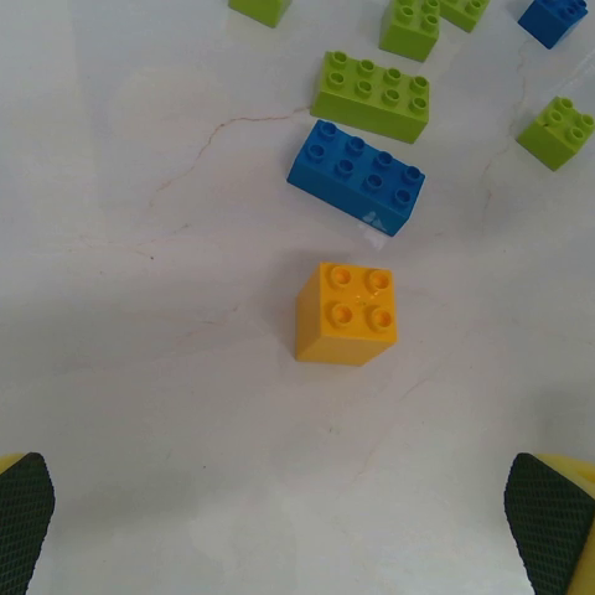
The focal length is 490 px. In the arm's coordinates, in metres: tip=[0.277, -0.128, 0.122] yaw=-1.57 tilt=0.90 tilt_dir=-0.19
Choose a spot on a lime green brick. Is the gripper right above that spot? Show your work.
Lime green brick: pixel (372, 96)
Going straight down, the gripper lands at: (215, 499)
Error right in the picture ~ 0.076 m
Error up in the picture ~ 0.204 m
Picture right, in the arm's axes = (cos(yaw), sin(yaw)) = (cos(-1.57), sin(-1.57)) = (0.001, -1.000)
Picture up, in the arm's axes = (-sin(yaw), cos(yaw)) = (1.000, 0.001)
Move = error right * picture right + error up * picture up = 0.076 * (0.001, -1.000) + 0.204 * (1.000, 0.001) = (0.204, -0.076) m
New position = tip + move = (0.277, -0.128) + (0.204, -0.076) = (0.481, -0.204) m
Distance to move = sqrt(0.204**2 + (-0.076)**2) = 0.218 m
Lined up (within 0.02 m)? 0.218 >= 0.02, so no
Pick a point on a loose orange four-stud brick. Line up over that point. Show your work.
Loose orange four-stud brick: pixel (346, 314)
Going straight down, the gripper lands at: (215, 499)
Error right in the picture ~ 0.044 m
Error up in the picture ~ 0.066 m
Picture right, in the arm's axes = (cos(yaw), sin(yaw)) = (cos(-1.57), sin(-1.57)) = (0.001, -1.000)
Picture up, in the arm's axes = (-sin(yaw), cos(yaw)) = (1.000, 0.001)
Move = error right * picture right + error up * picture up = 0.044 * (0.001, -1.000) + 0.066 * (1.000, 0.001) = (0.066, -0.044) m
New position = tip + move = (0.277, -0.128) + (0.066, -0.044) = (0.343, -0.172) m
Distance to move = sqrt(0.066**2 + (-0.044)**2) = 0.079 m
Lined up before moving (within 0.02 m)? 0.079 >= 0.02, so no
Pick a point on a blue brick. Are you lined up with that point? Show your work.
Blue brick: pixel (358, 176)
Going straight down, the gripper lands at: (215, 499)
Error right in the picture ~ 0.063 m
Error up in the picture ~ 0.148 m
Picture right, in the arm's axes = (cos(yaw), sin(yaw)) = (cos(-1.57), sin(-1.57)) = (0.001, -1.000)
Picture up, in the arm's axes = (-sin(yaw), cos(yaw)) = (1.000, 0.001)
Move = error right * picture right + error up * picture up = 0.063 * (0.001, -1.000) + 0.148 * (1.000, 0.001) = (0.148, -0.063) m
New position = tip + move = (0.277, -0.128) + (0.148, -0.063) = (0.425, -0.191) m
Distance to move = sqrt(0.148**2 + (-0.063)**2) = 0.161 m
Lined up (within 0.02 m)? 0.161 >= 0.02, so no
